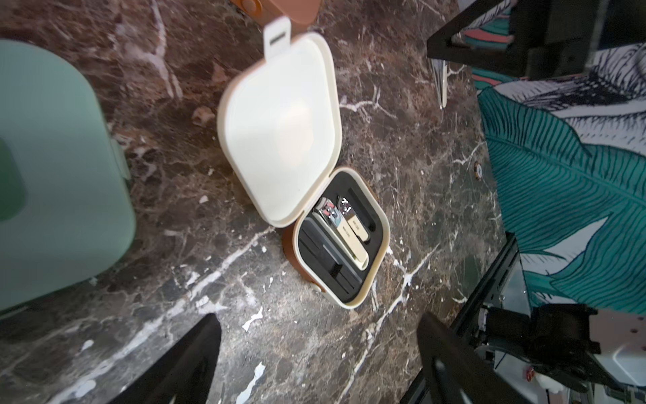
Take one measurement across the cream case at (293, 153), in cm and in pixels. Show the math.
Real size ~ 19.7 cm
Endpoints: (262, 59), (346, 308)
Size in the image = sqrt((346 - 262)**2 + (308 - 59)**2) = 263 px
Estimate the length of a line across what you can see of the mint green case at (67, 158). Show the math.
Real size ~ 9.9 cm
Endpoints: (67, 62), (67, 285)
Size in the image = 285 - 62 = 223 px
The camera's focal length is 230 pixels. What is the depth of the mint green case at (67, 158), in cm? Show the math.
Distance from the camera = focal length * real size / size in the image = 230 * 9.9 / 223 = 10.2 cm
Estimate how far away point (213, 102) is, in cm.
17.6
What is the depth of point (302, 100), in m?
0.15
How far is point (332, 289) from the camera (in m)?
0.21
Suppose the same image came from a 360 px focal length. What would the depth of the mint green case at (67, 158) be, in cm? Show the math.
Distance from the camera = focal length * real size / size in the image = 360 * 9.9 / 223 = 16.0 cm
